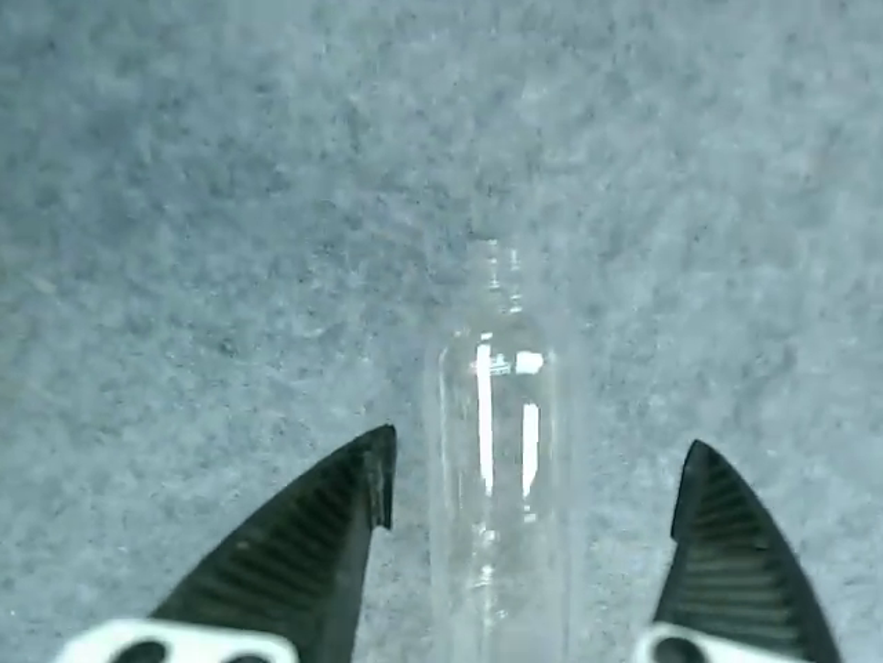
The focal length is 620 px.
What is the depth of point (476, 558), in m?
0.184
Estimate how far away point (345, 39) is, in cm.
15.0
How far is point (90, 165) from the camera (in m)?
0.154
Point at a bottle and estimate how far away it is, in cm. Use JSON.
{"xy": [498, 459], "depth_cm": 18.0}
